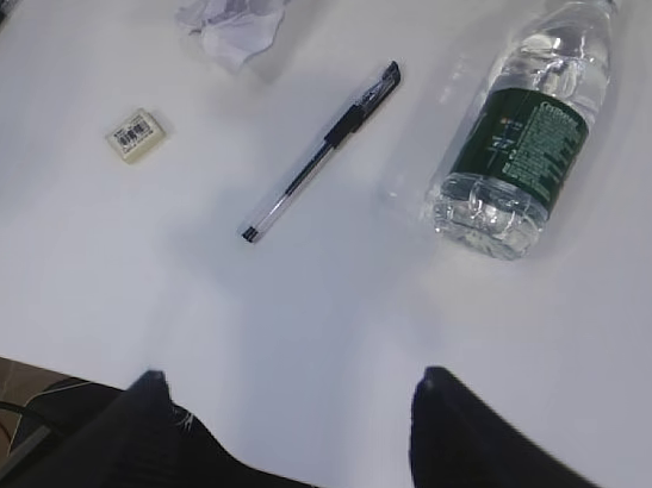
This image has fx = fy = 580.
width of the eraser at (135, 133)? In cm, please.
about 3.3 cm
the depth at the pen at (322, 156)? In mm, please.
about 380 mm
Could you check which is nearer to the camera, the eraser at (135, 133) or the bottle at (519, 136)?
the bottle
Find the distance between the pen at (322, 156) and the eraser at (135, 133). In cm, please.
about 12.5 cm
